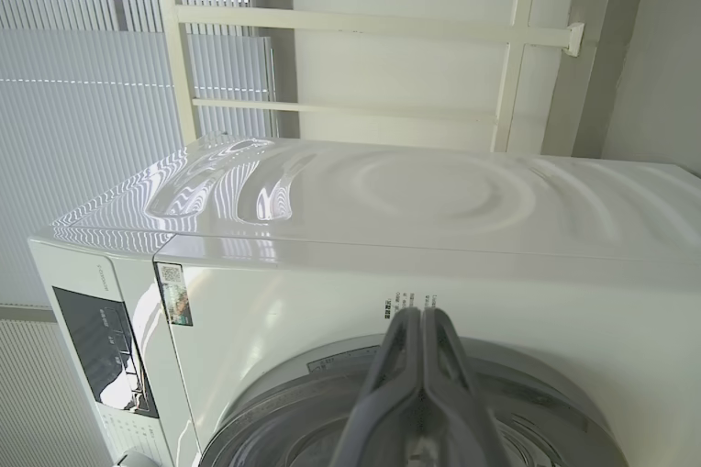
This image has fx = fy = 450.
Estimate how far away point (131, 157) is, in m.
1.200
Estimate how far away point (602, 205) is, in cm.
51.5
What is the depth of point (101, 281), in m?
0.380
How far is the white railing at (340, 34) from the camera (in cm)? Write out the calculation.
Physical size ≈ 88.8 cm
Edge pixels: (164, 34), (582, 34)
Size in pixels = 582 − 164 = 418 px
Depth = focal length × physical size / size in pixels = 450 × 88.8 / 418 = 95.6 cm
